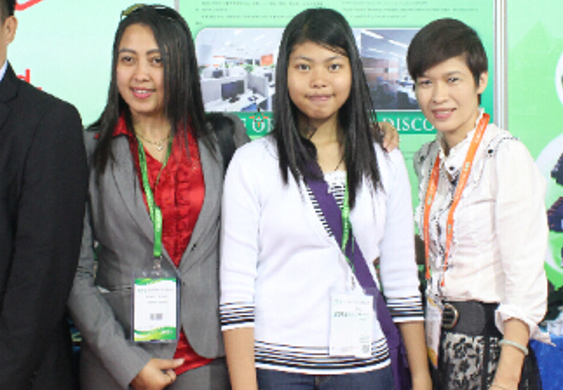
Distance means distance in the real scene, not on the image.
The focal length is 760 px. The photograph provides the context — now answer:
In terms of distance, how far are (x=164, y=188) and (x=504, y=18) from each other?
1.82 metres

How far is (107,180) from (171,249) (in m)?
0.22

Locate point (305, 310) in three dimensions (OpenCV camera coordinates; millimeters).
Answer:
(52, 246, 1671)

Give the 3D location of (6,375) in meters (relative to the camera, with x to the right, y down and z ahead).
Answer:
(-0.56, 0.37, 1.59)

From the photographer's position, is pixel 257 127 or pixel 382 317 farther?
pixel 257 127

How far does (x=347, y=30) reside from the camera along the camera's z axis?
5.48 ft

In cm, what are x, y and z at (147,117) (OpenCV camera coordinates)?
(-33, -19, 182)

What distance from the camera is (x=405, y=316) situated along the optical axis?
5.85 ft

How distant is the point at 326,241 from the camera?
1.68m

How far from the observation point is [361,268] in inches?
67.4

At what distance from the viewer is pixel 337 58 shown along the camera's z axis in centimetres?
165

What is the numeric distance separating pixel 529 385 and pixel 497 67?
5.11 feet

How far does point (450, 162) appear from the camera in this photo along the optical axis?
6.06 ft

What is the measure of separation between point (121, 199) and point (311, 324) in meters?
0.51

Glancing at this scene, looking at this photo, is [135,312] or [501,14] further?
[501,14]

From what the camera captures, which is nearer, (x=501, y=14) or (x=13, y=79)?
(x=13, y=79)

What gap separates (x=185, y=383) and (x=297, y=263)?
39cm

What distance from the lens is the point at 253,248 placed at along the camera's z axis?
65.9 inches

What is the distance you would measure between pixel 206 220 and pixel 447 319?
61 centimetres

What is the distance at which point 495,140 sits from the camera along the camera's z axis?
1797 mm

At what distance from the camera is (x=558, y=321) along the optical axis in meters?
2.55
